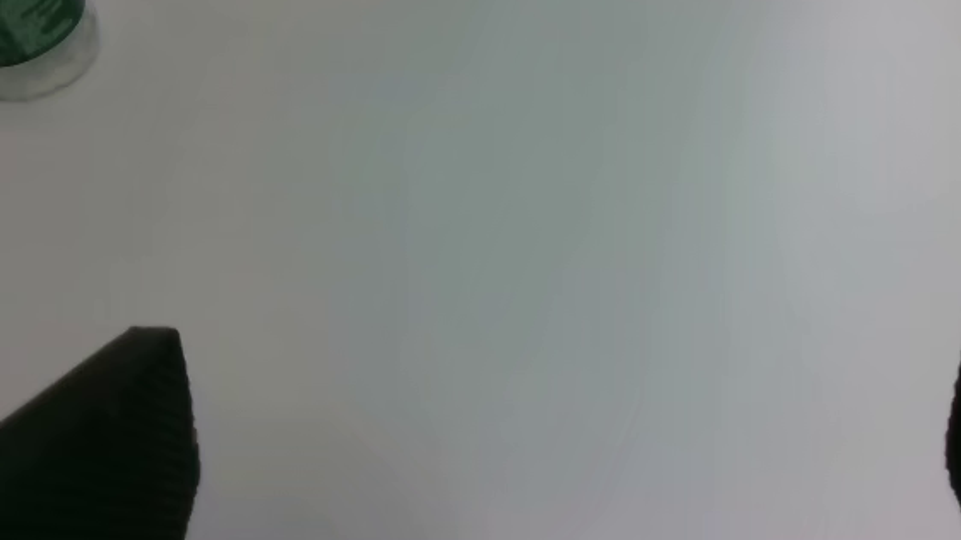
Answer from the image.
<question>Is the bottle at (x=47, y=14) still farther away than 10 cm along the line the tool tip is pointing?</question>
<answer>yes</answer>
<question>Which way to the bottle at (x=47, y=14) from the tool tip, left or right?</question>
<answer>left</answer>
